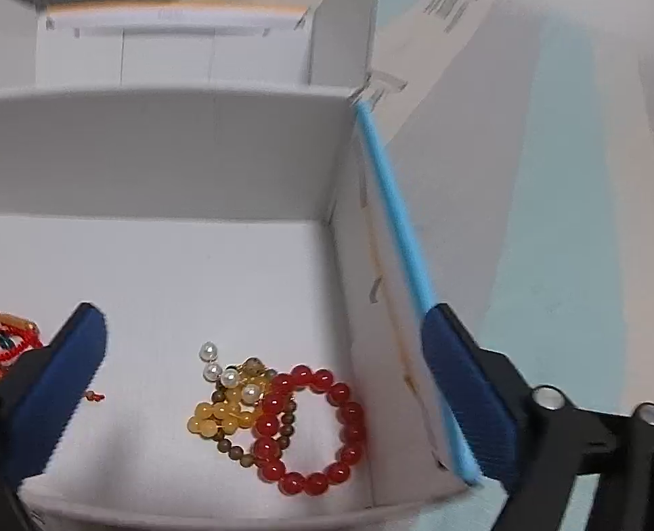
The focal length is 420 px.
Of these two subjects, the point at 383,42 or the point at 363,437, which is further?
the point at 383,42

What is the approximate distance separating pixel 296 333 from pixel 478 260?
0.171m

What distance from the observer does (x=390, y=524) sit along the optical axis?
0.210 metres

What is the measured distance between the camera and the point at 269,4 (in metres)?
0.674

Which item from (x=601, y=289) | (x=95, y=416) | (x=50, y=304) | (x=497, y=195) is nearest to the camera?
(x=95, y=416)

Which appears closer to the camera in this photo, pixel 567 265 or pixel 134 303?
pixel 134 303

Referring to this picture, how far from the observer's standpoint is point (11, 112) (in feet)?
0.689

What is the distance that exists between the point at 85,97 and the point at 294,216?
0.597 feet

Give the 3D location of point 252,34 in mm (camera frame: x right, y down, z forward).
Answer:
(-81, -263, 419)

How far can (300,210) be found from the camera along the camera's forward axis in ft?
1.064

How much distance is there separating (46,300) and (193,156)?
0.501ft

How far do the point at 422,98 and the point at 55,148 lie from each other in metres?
0.454

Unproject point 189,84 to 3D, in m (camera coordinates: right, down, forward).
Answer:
(-0.084, -0.110, 0.229)

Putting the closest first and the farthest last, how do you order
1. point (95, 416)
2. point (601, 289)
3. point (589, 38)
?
point (95, 416)
point (601, 289)
point (589, 38)

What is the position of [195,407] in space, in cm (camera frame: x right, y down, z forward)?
(-7.3, 8.6, 22.7)

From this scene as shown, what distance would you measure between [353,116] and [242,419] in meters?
0.199

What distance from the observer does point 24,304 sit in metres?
0.244

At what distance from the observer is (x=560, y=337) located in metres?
0.303

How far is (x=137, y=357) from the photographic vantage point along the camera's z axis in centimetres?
24.4

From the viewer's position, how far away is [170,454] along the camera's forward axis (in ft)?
0.700

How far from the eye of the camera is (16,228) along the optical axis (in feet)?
0.912

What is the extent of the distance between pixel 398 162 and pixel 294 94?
0.196 metres

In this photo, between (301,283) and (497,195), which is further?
(497,195)
